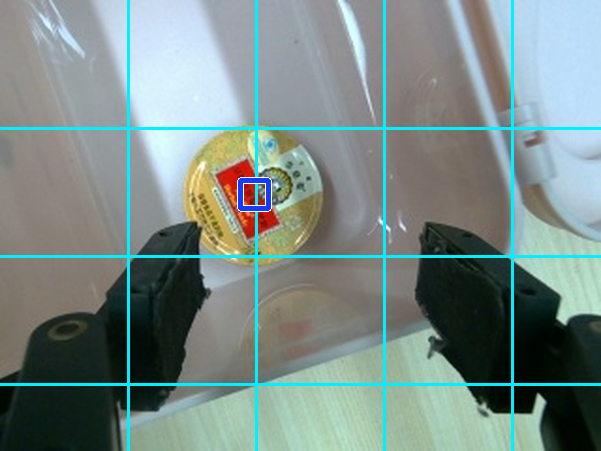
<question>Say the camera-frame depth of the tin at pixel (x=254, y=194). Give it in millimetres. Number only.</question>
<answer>200</answer>
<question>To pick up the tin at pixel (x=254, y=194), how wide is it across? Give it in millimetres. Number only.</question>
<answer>67</answer>
